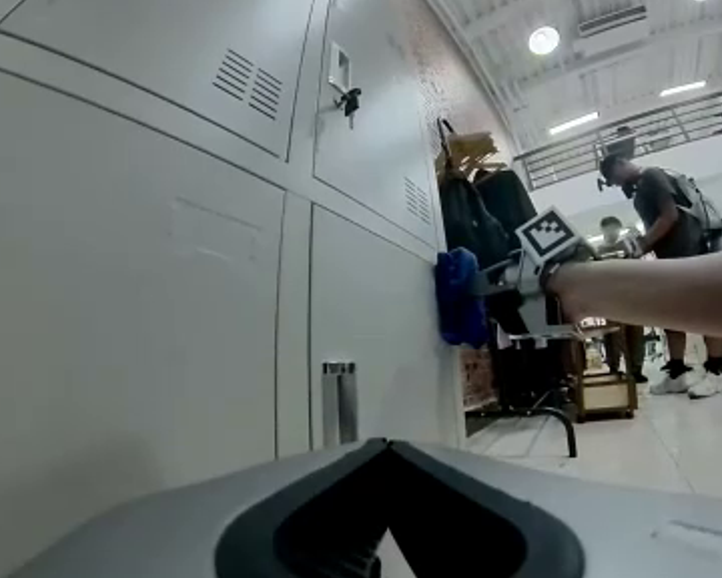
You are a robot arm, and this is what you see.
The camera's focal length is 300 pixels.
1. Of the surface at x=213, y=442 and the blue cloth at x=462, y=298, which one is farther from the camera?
Probably the blue cloth at x=462, y=298.
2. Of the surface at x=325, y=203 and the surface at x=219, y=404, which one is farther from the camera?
Probably the surface at x=325, y=203.
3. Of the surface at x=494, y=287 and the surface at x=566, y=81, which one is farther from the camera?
Probably the surface at x=566, y=81.
